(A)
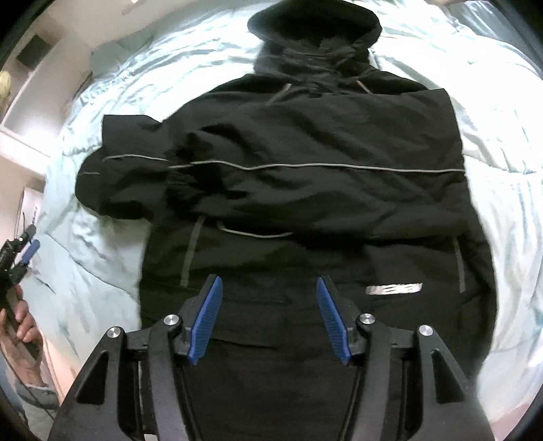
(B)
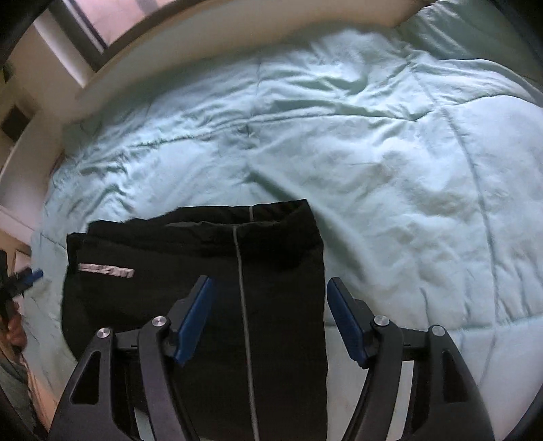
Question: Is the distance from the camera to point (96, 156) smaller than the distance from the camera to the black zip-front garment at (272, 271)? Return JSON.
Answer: {"value": false}

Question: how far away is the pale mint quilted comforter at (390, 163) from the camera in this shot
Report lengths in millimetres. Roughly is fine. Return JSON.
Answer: {"value_mm": 244}

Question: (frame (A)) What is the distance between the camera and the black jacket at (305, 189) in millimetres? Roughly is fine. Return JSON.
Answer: {"value_mm": 232}

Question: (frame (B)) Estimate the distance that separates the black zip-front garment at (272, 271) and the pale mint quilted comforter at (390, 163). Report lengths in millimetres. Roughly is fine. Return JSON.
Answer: {"value_mm": 213}

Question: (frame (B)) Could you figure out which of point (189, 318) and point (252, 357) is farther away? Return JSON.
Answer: {"value": "point (252, 357)"}

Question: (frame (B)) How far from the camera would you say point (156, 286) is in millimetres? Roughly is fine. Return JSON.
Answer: {"value_mm": 193}

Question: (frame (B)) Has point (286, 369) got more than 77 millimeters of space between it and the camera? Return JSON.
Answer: {"value": true}

